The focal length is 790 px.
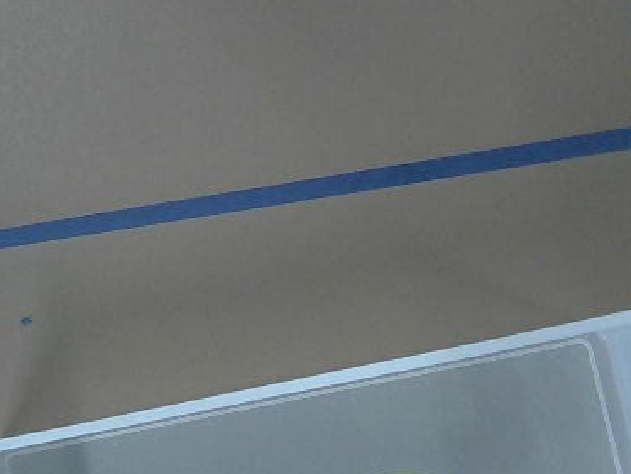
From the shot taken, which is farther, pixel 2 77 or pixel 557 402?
pixel 2 77

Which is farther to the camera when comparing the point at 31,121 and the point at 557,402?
the point at 31,121

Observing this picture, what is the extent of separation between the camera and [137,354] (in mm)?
381

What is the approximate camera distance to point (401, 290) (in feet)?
1.222

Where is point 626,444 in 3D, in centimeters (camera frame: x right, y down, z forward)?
(13.8, 9.2, 35.6)

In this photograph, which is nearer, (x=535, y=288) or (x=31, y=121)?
(x=535, y=288)

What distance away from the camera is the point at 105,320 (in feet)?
1.259

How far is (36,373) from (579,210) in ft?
0.892

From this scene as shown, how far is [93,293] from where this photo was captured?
385 mm

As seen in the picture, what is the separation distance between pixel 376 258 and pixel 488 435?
9.6 cm

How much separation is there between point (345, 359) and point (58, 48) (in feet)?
0.699

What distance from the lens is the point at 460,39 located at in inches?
14.94

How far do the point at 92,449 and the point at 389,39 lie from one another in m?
0.246

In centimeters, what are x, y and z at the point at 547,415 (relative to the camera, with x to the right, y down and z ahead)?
(10.4, 8.1, 36.1)

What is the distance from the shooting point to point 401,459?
365 millimetres

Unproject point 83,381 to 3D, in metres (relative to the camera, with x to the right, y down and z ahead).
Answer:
(-0.116, 0.072, 0.382)

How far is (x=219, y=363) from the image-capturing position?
37.7cm

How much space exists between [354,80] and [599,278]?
0.474 feet

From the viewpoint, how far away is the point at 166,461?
1.228 ft

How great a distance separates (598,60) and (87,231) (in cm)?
25.4

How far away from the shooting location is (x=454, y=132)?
1.234ft
